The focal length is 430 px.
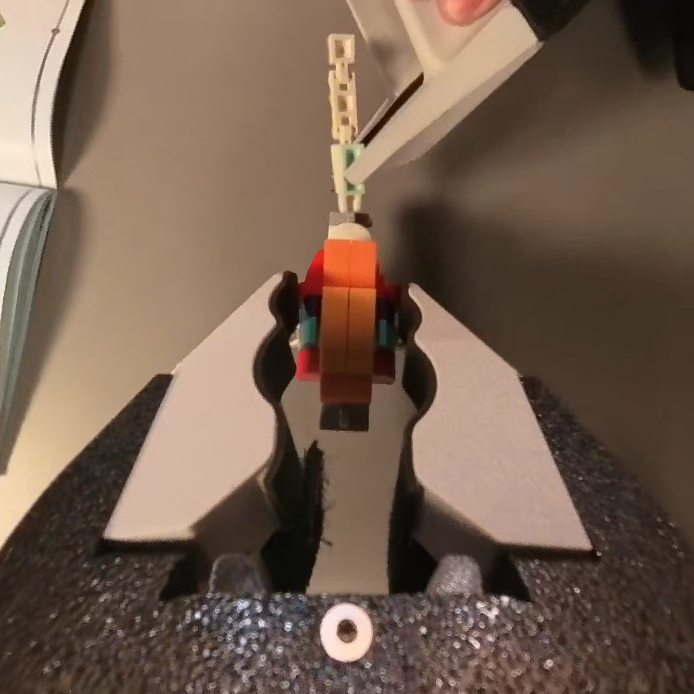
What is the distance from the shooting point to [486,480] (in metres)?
0.07

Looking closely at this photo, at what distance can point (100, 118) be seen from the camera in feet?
0.61

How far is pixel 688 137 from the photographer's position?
214mm

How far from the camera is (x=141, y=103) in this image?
0.618 feet

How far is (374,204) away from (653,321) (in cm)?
14.0

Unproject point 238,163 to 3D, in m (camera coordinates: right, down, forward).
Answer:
(-0.049, -0.083, 0.190)

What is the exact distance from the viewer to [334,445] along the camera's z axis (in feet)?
0.60

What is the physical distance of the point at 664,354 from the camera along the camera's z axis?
202 millimetres

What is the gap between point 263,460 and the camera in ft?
0.25

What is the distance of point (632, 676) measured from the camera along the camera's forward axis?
4.9 cm

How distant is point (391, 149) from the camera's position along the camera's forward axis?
134mm

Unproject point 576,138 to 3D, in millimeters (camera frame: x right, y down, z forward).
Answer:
(110, -102, 208)

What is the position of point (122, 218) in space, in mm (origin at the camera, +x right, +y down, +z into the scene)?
(-97, -56, 183)
